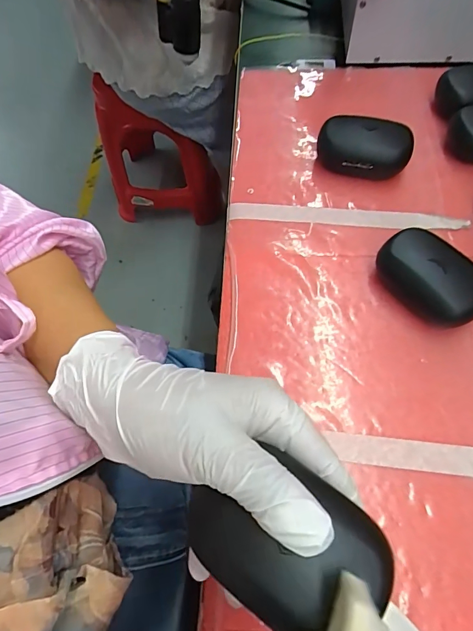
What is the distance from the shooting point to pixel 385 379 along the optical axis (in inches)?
11.53

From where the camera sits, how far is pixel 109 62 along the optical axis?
88.8 cm

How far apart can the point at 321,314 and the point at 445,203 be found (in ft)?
0.54

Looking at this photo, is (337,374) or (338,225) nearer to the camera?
(337,374)

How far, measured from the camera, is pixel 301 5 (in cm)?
53.1

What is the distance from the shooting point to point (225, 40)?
2.712 feet

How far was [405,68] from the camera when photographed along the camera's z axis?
44.9 cm

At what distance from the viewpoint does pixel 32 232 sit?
257 mm

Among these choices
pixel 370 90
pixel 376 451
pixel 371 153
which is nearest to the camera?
pixel 376 451

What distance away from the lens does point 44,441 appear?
188 mm

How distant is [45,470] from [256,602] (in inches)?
4.35

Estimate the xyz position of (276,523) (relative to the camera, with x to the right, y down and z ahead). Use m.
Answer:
(0.015, 0.077, 0.146)

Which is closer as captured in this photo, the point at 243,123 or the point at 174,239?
the point at 243,123

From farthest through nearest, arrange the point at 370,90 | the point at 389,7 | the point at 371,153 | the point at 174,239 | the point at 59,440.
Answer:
1. the point at 174,239
2. the point at 370,90
3. the point at 389,7
4. the point at 371,153
5. the point at 59,440

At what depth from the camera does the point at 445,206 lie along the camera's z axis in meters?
0.36

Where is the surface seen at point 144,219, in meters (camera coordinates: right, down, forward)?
(-0.328, -0.341, 1.392)

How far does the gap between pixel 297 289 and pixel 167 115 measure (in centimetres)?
83.7

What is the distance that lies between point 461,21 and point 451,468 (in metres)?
0.45

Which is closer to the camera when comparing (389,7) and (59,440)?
(59,440)

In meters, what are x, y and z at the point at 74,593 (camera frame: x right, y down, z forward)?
(-0.088, 0.152, 0.214)

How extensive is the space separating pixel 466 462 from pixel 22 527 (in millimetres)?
265

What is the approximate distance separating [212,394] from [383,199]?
0.29 meters

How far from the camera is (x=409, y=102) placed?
0.43m
